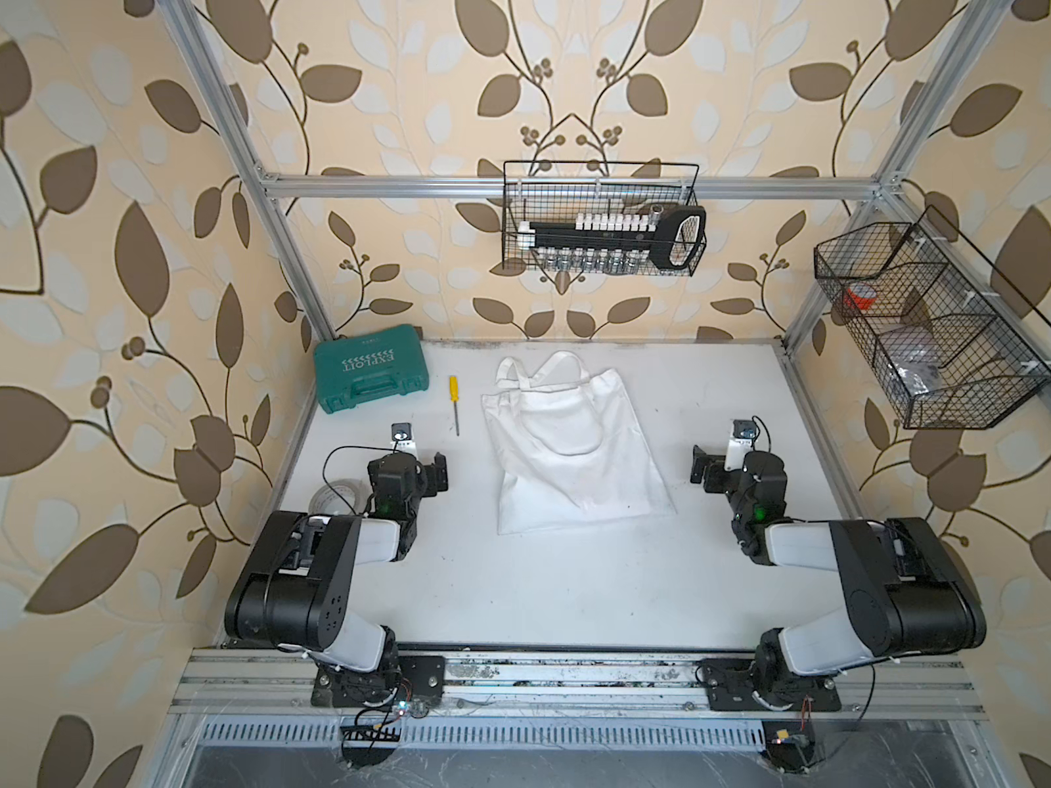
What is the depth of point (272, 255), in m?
1.026
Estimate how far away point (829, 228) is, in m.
1.013
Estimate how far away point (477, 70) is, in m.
0.798
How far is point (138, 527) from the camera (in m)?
0.675
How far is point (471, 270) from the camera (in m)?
1.097
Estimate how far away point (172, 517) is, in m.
0.730
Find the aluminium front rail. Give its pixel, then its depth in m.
(481, 689), 0.755 m
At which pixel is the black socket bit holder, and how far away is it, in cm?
(670, 238), 85.8 cm
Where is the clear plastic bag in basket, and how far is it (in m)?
(920, 364), 0.755 m
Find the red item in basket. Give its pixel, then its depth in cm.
(860, 295), 88.7 cm
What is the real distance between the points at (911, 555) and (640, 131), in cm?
76.2
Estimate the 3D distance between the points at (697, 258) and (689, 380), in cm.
37.8
